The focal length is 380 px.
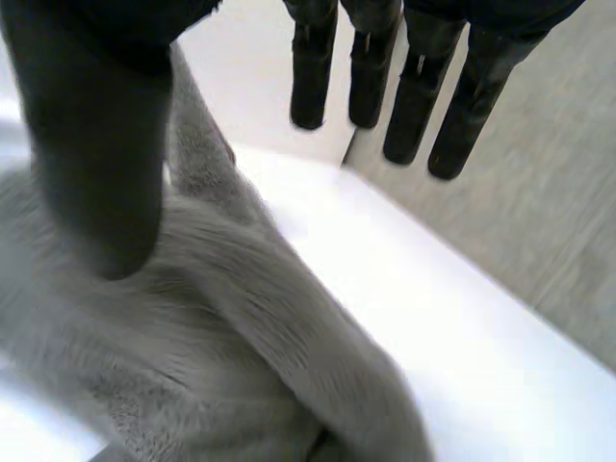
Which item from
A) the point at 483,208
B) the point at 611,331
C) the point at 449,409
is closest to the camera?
the point at 449,409

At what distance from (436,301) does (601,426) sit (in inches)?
7.91

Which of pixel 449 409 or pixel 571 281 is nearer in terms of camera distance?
pixel 449 409

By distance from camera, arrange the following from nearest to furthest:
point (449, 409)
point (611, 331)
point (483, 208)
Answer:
point (449, 409)
point (611, 331)
point (483, 208)

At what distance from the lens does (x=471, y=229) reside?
68.0 centimetres

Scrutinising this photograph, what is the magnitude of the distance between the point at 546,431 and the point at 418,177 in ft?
1.736

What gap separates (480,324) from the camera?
1.577 ft

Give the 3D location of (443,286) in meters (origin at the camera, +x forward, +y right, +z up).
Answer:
(0.543, 0.199, -0.084)

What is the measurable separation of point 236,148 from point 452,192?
447 millimetres

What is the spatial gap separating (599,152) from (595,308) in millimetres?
215

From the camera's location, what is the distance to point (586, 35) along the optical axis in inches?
21.40

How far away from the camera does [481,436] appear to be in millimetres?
327

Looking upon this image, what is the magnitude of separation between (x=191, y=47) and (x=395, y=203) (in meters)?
0.515

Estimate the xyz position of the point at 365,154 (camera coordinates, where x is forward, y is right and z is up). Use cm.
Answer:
(94.3, 15.1, 18.2)

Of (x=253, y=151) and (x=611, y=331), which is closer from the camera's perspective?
(x=611, y=331)

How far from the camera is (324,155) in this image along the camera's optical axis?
954 mm

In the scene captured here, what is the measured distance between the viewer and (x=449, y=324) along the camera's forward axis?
1.499 ft

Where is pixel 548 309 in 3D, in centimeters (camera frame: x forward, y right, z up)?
(56.1, 36.3, -12.2)

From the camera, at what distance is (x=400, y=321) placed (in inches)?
16.66

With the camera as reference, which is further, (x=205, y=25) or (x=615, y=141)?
(x=205, y=25)

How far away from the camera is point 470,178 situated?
0.687 metres

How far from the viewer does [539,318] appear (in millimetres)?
565

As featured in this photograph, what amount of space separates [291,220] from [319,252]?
0.085 meters
